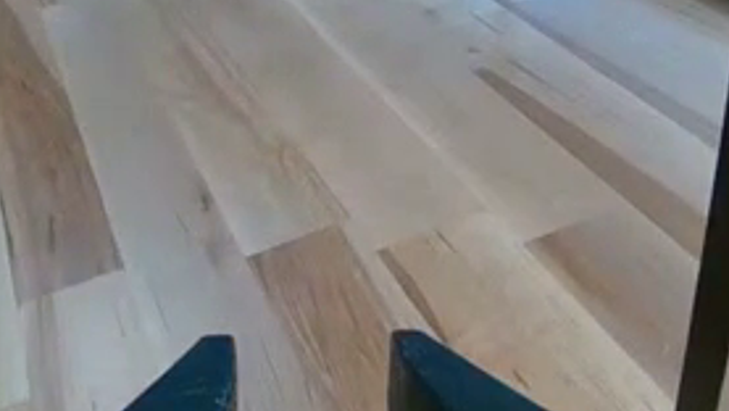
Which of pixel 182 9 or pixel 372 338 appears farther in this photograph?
pixel 182 9

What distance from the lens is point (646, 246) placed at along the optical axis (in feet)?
1.017

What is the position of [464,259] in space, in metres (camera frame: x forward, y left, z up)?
(0.313, -0.034, -0.019)

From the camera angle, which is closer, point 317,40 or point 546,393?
point 546,393

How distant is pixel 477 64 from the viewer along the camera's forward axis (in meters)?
0.415

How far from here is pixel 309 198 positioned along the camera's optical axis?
349 mm

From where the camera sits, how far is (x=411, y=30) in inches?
17.64

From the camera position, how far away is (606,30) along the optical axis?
1.403 feet

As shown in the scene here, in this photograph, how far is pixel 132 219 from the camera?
0.348 m

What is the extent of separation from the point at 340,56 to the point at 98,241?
6.44 inches

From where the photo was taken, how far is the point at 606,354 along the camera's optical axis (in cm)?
27.4

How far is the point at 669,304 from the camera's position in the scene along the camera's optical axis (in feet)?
0.947

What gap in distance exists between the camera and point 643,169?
34.2cm

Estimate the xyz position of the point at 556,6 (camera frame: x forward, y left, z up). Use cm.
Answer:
(45.0, -9.4, 10.0)

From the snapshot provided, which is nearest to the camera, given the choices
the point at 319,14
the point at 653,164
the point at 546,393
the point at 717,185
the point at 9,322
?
the point at 717,185

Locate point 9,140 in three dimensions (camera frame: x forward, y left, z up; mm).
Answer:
(408, 179, 33)

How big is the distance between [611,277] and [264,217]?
0.130 metres

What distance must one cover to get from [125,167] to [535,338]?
198 millimetres

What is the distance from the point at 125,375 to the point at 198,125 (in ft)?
0.500

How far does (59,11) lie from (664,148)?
1.195 ft

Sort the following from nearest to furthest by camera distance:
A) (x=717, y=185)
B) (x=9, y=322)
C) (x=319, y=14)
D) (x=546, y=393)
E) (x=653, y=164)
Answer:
(x=717, y=185)
(x=546, y=393)
(x=9, y=322)
(x=653, y=164)
(x=319, y=14)

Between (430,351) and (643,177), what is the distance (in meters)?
0.259

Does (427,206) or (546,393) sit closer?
(546,393)
